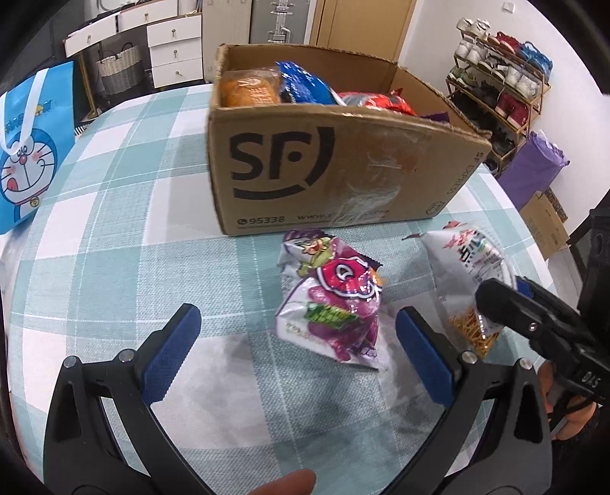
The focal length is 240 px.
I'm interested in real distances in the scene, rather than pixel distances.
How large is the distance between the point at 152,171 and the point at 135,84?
1.678 meters

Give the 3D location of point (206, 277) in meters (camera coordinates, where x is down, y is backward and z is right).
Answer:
(0.027, -0.152, -0.063)

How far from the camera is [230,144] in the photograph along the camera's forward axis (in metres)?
0.101

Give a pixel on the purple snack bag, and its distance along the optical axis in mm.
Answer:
(331, 304), 100 mm

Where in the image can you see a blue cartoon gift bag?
[27, 152]

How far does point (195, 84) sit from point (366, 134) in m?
1.723

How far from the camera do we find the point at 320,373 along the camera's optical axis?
126 mm

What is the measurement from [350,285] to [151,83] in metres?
1.899

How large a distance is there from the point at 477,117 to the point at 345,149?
1780 mm

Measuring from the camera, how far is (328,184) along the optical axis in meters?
0.139

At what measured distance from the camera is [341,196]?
0.495 feet

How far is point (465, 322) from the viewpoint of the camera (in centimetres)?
10.5

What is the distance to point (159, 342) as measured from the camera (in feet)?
0.233

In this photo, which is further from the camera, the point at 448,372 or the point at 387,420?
the point at 387,420

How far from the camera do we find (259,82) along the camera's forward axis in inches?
5.87

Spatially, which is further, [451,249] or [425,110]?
[425,110]

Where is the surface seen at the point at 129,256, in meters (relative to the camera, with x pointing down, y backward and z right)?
(0.015, -0.149, -0.132)

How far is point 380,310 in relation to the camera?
0.154 m

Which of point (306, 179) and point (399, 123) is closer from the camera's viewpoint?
point (399, 123)
